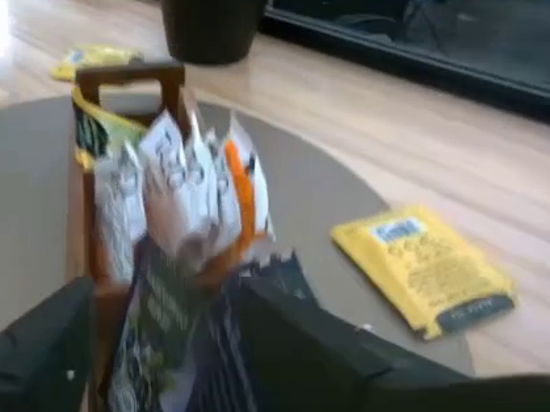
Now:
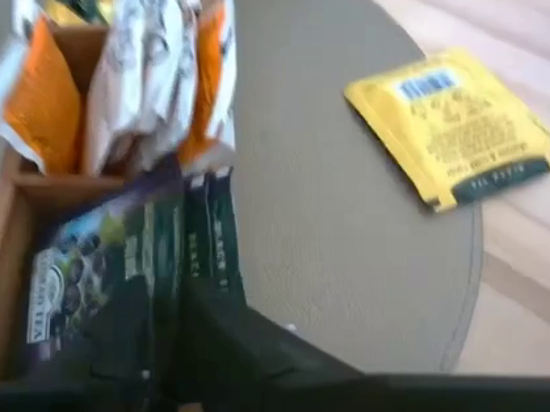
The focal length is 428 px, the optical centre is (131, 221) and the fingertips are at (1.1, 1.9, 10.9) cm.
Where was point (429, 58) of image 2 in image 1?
[394, 209]
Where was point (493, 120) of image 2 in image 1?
[457, 262]
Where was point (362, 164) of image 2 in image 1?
[354, 295]
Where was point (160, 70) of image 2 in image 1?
[203, 187]
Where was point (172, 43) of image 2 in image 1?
[206, 168]
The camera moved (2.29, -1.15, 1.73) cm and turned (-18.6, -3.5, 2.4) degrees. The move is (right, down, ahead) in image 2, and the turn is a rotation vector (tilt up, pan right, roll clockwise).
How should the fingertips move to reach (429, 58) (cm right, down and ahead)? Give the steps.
In image 1: (394, 209)
Lens distortion: small
With the camera's turn undone = (394, 209) rotated by (18.6, 3.5, -2.4) degrees = (448, 46)
Disparity in x = 448 - 429 = 19 px
Pixels from centre = 448 - 131 = 317 px
Depth = (focal length * move right - pixels from centre * move ahead) / disparity = (428 * 2.29 - 317 * 1.73) / 19 = (980.12 - 548.41) / 19 = 431.71 / 19 = 22.7 cm
Right of the camera ~ 16.1 cm
Down from the camera ~ -8.8 cm
Offset = (right, down, depth) - fingertips = (16.1, -8.8, 22.7) - (1.1, 1.9, 10.9) = (15.0, -10.7, 11.8) cm
Is that point where the fingertips would close? no
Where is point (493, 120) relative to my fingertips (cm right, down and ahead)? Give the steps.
In image 1: (457, 262)
Lens distortion: small, but the shift is too small to rely on once the turn is undone
Estimated depth ~ 19.6 cm
Right of the camera ~ 16.8 cm
Down from the camera ~ -4.7 cm
Offset = (right, down, depth) - fingertips = (16.8, -4.7, 19.6) - (1.1, 1.9, 10.9) = (15.7, -6.6, 8.7) cm
Is that point where the fingertips would close? no
